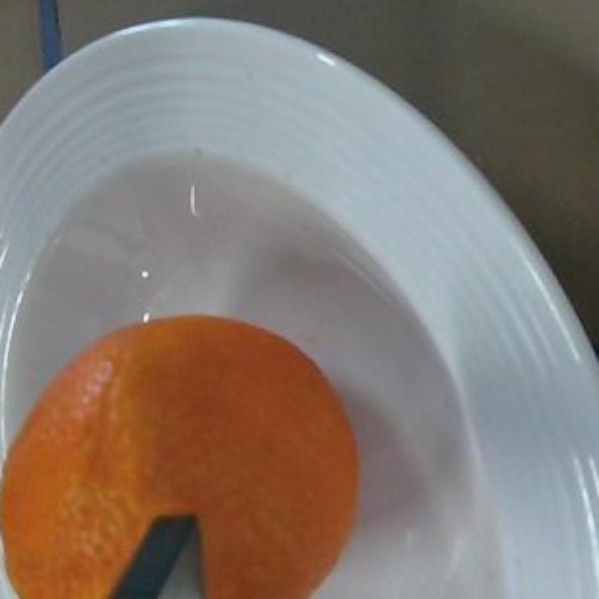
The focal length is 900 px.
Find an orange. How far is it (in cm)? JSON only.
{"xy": [209, 419], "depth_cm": 17.8}
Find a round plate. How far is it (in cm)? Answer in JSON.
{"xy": [199, 166], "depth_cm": 20.9}
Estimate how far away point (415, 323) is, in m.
0.183
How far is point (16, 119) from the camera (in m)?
0.234
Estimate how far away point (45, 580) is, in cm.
17.3
